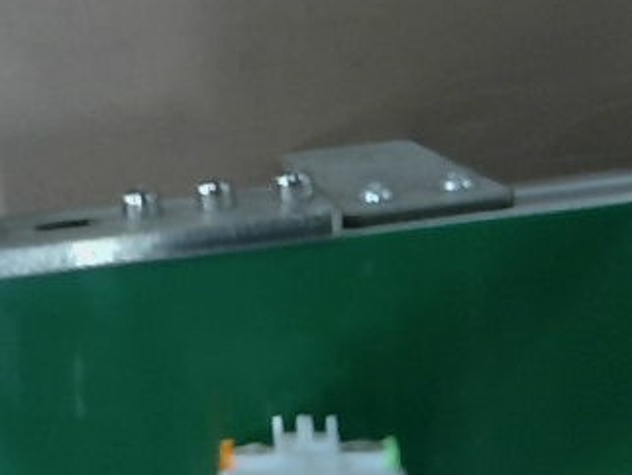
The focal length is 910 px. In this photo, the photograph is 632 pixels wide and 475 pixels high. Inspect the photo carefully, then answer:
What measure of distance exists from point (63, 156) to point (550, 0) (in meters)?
0.129

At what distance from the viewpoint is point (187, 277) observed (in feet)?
0.534

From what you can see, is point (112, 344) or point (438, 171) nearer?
point (112, 344)

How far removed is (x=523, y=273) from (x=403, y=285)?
0.023 meters

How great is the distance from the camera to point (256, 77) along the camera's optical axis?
22.6 cm

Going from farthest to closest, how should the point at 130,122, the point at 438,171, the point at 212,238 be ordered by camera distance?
the point at 130,122
the point at 438,171
the point at 212,238

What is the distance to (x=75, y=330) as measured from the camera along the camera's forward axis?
0.161 m

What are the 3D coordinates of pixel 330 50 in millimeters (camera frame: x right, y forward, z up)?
(4, 228, 47)

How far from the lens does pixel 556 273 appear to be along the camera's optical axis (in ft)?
0.585

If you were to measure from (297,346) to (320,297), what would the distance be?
1.0 cm

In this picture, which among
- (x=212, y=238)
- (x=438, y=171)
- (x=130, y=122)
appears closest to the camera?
(x=212, y=238)

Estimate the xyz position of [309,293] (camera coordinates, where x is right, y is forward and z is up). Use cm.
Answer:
(-0.1, 16.8, -1.0)

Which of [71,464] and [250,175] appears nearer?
[71,464]

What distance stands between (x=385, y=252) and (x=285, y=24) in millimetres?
81

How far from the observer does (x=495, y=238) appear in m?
0.173

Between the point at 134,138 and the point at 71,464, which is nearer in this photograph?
the point at 71,464

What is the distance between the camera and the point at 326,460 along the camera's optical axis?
0.154 m

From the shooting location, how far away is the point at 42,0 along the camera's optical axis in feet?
0.695

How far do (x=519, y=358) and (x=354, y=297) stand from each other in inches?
1.42

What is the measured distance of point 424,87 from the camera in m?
0.235

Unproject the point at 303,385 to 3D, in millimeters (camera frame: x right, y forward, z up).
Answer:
(-3, 173, -28)

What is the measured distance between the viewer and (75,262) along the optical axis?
6.18 inches

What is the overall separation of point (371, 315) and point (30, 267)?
63 millimetres
